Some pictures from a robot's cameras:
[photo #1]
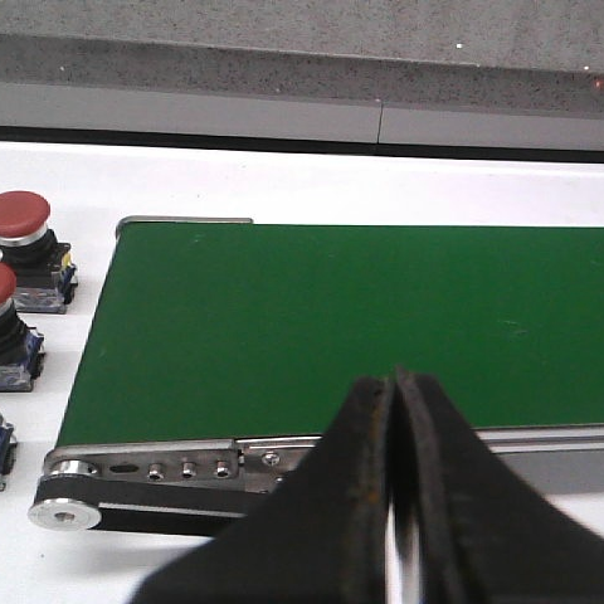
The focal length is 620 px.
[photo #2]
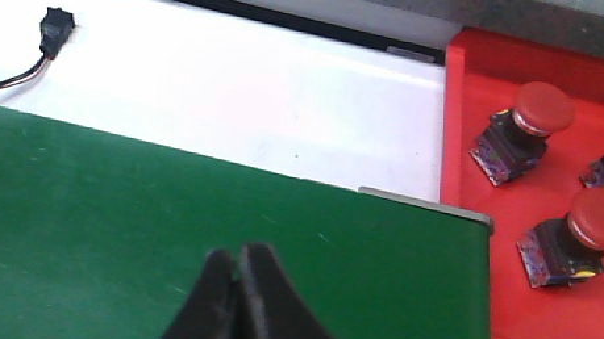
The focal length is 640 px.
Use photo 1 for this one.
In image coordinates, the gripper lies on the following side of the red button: right.
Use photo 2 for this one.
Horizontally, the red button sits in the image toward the right.
